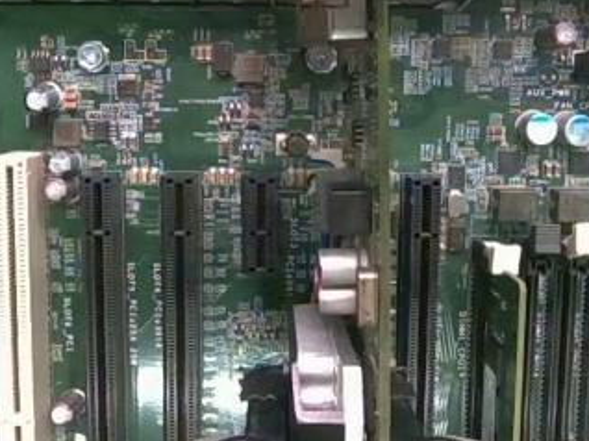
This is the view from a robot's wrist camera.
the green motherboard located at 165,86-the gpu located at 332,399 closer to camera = gpu
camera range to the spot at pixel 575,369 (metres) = 0.20
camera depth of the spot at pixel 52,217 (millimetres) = 190
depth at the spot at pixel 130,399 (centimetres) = 20
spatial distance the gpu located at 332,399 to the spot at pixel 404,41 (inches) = 4
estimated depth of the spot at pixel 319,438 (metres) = 0.12
